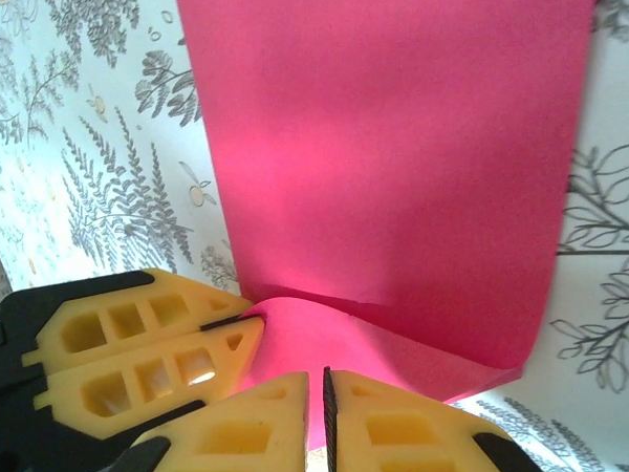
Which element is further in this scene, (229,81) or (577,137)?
(229,81)

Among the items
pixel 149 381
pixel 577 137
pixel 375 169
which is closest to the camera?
pixel 577 137

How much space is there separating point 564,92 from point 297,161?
6.3 cm

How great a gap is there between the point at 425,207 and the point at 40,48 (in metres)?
0.217

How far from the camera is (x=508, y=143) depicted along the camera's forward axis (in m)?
0.071

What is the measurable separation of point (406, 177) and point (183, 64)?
8.4 centimetres

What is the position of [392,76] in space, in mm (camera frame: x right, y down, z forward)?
(16, -32, 81)

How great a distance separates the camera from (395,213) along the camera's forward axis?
9.2cm

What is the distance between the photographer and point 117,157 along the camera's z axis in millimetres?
183

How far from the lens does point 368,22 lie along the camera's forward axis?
0.081 metres

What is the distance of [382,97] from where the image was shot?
3.34 inches

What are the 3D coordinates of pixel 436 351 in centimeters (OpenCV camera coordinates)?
(2.9, 2.7, 9.7)

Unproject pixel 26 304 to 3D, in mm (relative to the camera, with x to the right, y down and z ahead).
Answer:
(-76, 18, 108)

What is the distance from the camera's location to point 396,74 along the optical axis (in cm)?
8.1

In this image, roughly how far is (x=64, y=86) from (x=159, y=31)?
0.099 meters

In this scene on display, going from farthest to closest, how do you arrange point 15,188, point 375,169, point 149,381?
point 15,188, point 149,381, point 375,169

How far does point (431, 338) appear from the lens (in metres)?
0.097

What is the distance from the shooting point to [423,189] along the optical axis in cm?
8.6

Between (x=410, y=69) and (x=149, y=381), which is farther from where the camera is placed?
(x=149, y=381)

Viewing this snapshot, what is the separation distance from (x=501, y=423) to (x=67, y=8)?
0.215 metres

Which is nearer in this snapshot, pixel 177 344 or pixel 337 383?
pixel 337 383

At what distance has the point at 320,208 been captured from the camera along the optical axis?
0.108 m

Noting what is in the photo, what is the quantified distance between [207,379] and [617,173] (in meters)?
0.115
